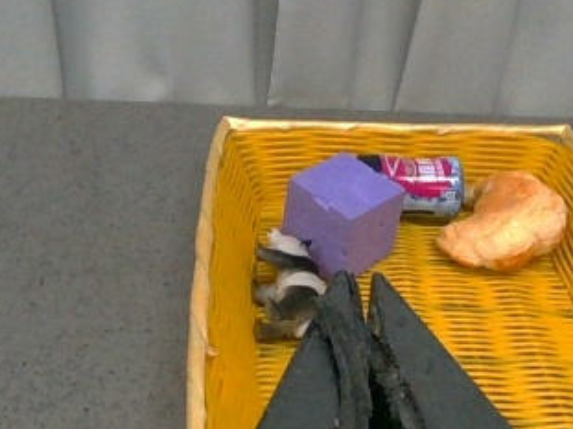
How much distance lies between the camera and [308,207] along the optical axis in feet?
1.593

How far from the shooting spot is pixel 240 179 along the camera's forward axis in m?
0.545

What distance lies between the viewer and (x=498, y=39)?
0.673 meters

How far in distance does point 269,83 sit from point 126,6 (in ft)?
0.495

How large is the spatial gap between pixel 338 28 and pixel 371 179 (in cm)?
21.3

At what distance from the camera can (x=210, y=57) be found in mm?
674

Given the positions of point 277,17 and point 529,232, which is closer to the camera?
point 529,232

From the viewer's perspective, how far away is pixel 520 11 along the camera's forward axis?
2.201 feet

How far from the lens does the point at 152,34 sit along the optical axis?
668 mm

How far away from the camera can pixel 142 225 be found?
0.552 metres

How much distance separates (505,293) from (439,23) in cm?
27.0

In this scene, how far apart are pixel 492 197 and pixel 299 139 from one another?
151mm

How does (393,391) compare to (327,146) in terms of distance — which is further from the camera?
(327,146)

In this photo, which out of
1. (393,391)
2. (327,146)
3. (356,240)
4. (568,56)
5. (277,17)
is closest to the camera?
(393,391)

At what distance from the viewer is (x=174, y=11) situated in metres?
0.644

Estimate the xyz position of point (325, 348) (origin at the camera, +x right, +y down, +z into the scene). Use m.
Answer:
(0.004, 0.015, 0.082)

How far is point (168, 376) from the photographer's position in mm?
442

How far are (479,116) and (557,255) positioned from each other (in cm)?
23.0

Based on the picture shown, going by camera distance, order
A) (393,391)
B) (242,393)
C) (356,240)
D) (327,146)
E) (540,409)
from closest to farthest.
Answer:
(393,391) → (242,393) → (540,409) → (356,240) → (327,146)

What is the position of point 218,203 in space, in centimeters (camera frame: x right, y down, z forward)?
(-4.5, -0.8, 48.2)

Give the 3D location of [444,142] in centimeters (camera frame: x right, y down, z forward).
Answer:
(12.5, -5.7, 57.8)

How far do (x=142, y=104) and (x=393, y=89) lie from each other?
242mm
